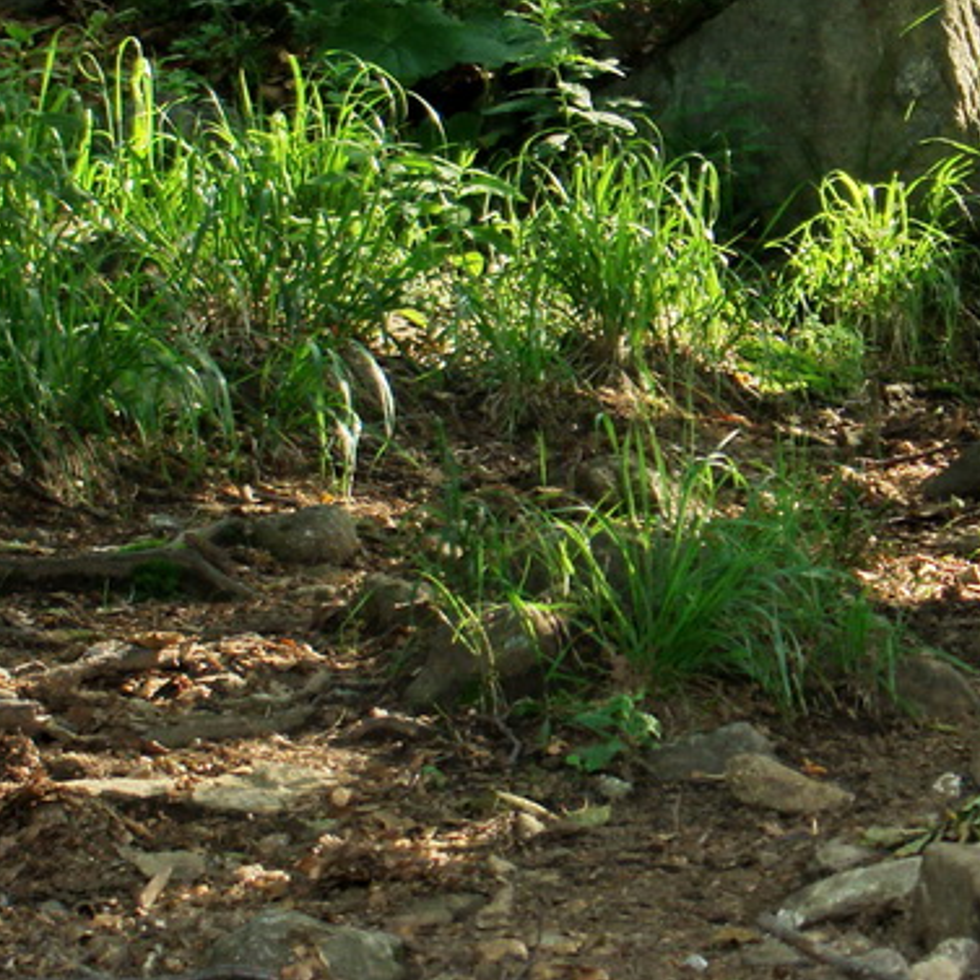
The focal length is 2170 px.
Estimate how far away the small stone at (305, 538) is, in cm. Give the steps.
Edges: (249, 536), (359, 536)
Real size ~ 25.0 cm
Size in pixels = 359 - 249 = 110 px
Depth = focal length * real size / size in pixels = 2170 * 25.0 / 110 = 493.2 cm
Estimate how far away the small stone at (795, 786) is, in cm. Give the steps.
Edges: (726, 767), (848, 807)
Real size ~ 21.6 cm
Size in pixels = sqrt((848 - 726)**2 + (807 - 767)**2) = 128 px
Depth = focal length * real size / size in pixels = 2170 * 21.6 / 128 = 366.2 cm
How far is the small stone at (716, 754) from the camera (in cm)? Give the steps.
Edges: (650, 771), (768, 739)
Real size ~ 21.4 cm
Size in pixels = sqrt((768 - 650)**2 + (771 - 739)**2) = 122 px
Depth = focal length * real size / size in pixels = 2170 * 21.4 / 122 = 380.6 cm
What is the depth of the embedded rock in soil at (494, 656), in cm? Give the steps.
Edges: (416, 667), (566, 640)
Real size ~ 27.8 cm
Size in pixels = sqrt((566 - 416)**2 + (667 - 640)**2) = 152 px
Depth = focal length * real size / size in pixels = 2170 * 27.8 / 152 = 396.9 cm
